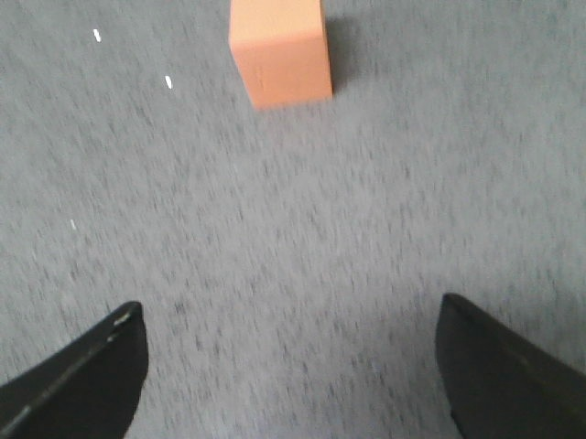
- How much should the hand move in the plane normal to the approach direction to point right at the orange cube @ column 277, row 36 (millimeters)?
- 12 millimeters to the left / 73 millimeters up.
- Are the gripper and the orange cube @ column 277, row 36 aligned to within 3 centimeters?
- Nope.
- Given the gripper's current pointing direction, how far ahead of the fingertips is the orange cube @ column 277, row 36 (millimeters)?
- About 205 millimeters.
